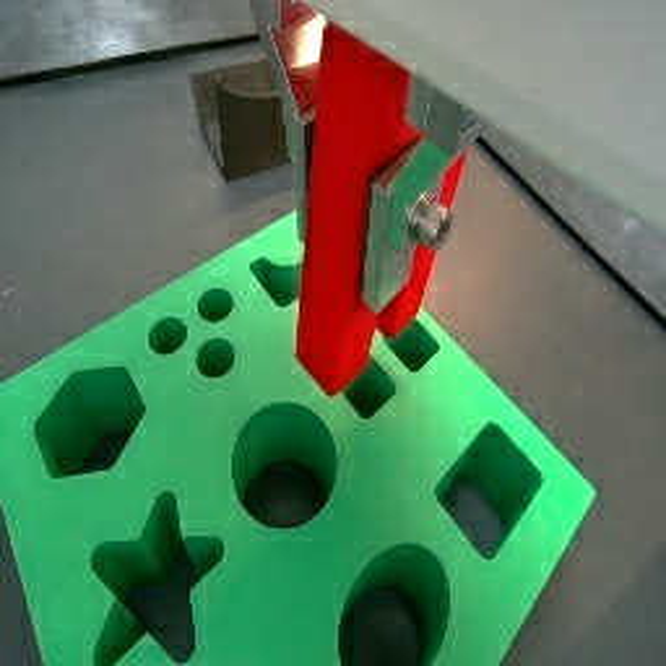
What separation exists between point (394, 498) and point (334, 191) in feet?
0.406

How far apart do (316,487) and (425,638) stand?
0.085 m

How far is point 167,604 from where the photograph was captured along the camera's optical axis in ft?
0.689

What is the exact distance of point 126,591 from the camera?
0.679ft

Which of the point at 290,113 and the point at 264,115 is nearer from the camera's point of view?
the point at 290,113

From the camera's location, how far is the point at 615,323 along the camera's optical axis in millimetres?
340

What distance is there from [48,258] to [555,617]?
0.405 metres

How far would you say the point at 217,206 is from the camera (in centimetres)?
38.1

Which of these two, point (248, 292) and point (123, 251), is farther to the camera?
point (123, 251)

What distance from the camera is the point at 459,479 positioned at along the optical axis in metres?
0.257

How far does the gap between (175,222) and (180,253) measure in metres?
0.033

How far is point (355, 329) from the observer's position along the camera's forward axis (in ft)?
0.511

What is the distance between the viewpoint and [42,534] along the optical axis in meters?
0.178

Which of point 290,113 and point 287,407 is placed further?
point 287,407

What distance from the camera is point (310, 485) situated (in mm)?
250

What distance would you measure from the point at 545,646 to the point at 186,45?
59.4cm

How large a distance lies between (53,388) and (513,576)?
0.241m

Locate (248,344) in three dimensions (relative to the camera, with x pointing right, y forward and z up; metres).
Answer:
(-0.045, 0.239, -0.004)

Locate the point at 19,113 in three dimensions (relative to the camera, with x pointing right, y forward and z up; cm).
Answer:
(-32.9, 43.4, 18.0)

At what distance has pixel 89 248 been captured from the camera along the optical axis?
341mm

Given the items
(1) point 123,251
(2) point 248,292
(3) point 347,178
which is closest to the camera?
(3) point 347,178

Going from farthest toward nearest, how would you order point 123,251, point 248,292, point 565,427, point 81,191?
point 81,191, point 123,251, point 565,427, point 248,292

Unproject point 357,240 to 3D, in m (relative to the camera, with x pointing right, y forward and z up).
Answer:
(0.010, 0.131, 0.023)
